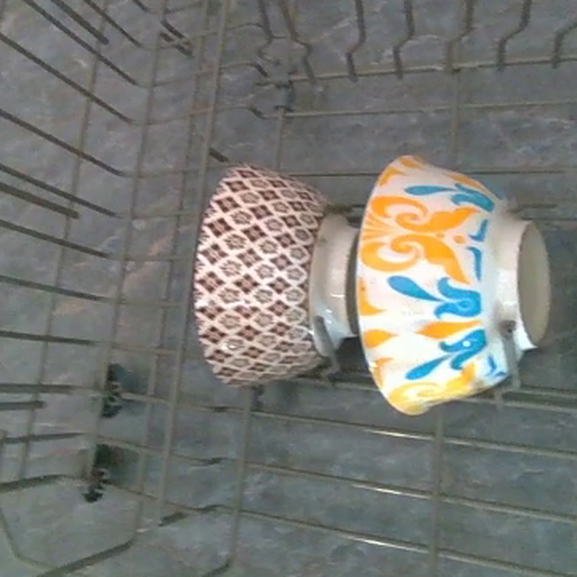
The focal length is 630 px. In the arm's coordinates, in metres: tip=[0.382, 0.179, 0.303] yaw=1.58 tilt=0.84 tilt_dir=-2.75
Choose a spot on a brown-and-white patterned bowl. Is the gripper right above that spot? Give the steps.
Brown-and-white patterned bowl: pixel (263, 215)
Going straight down, the gripper lands at: (479, 435)
Offset right in the picture ≈ -0.076 m
Offset up in the picture ≈ 0.098 m
Picture right, in the arm's axes = (cos(yaw), sin(yaw)) = (cos(1.58), sin(1.58)) = (-0.009, 1.000)
Picture up, in the arm's axes = (-sin(yaw), cos(yaw)) = (-1.000, -0.009)
Move = offset right × picture right + offset up × picture up = -0.076 × (-0.009, 1.000) + 0.098 × (-1.000, -0.009) = (-0.097, -0.077) m
New position = tip + move = (0.382, 0.179) + (-0.097, -0.077) = (0.285, 0.102) m
Length of the move = √((-0.097)² + (-0.077)²) = 0.124 m
Lined up (within 0.02 m)? 0.124 ≥ 0.02, so no
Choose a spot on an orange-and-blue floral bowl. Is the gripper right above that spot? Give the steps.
Orange-and-blue floral bowl: pixel (452, 279)
Going straight down, the gripper lands at: (479, 435)
Offset right in the picture ≈ 0.007 m (measured parallel to the ground, though from here the point appears left of the landing spot)
Offset up in the picture ≈ 0.060 m
Picture right, in the arm's axes = (cos(yaw), sin(yaw)) = (cos(1.58), sin(1.58)) = (-0.009, 1.000)
Picture up, in the arm's axes = (-sin(yaw), cos(yaw)) = (-1.000, -0.009)
Move = offset right × picture right + offset up × picture up = 0.007 × (-0.009, 1.000) + 0.060 × (-1.000, -0.009) = (-0.060, 0.006) m
New position = tip + move = (0.382, 0.179) + (-0.060, 0.006) = (0.322, 0.185) m
Length of the move = √((-0.060)² + 0.006²) = 0.060 m
Lined up (within 0.02 m)? 0.060 ≥ 0.02, so no
